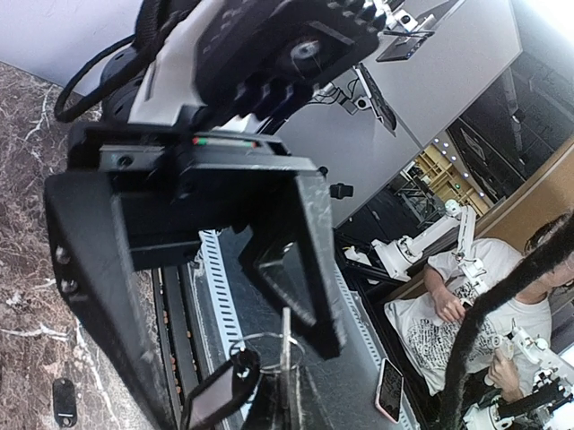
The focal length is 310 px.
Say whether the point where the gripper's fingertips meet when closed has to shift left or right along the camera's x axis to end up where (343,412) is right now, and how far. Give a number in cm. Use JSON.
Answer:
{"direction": "right", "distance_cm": 10.2}

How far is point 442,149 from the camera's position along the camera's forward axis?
5319mm

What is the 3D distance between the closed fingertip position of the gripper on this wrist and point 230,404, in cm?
2.1

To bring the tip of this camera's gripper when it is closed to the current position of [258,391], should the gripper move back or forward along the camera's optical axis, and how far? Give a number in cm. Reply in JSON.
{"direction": "back", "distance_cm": 1.7}

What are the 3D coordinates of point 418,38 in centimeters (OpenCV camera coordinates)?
(28.8, -37.0, 52.1)

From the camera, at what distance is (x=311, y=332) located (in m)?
0.12

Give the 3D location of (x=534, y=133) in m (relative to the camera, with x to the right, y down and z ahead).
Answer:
(3.666, -1.188, 3.252)

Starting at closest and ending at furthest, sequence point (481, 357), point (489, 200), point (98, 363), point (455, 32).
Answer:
point (98, 363) → point (481, 357) → point (455, 32) → point (489, 200)

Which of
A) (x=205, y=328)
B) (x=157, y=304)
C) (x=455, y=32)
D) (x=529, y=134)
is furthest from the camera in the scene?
(x=529, y=134)

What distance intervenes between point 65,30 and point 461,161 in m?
6.31

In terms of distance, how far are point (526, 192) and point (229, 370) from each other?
2.58m

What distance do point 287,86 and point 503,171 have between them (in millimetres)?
6102

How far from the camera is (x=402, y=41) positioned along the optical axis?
0.60 meters

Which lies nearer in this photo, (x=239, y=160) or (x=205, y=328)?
(x=239, y=160)

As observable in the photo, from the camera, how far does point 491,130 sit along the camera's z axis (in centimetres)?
417.0

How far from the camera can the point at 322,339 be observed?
115mm

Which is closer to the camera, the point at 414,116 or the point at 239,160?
the point at 239,160

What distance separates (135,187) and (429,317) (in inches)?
37.81

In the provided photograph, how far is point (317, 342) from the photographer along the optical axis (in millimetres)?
117

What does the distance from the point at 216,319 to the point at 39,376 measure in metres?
0.24

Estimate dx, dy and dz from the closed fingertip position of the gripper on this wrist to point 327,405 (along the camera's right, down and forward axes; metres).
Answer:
(0.073, 0.242, 0.324)

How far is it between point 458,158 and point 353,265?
5.68 metres

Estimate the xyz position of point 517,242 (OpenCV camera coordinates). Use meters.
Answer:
(1.852, 0.200, 1.894)

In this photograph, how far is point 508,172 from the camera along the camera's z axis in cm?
441.7

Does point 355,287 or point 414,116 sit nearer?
point 355,287

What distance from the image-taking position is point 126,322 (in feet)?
0.23

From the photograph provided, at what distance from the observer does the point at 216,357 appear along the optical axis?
0.35 meters
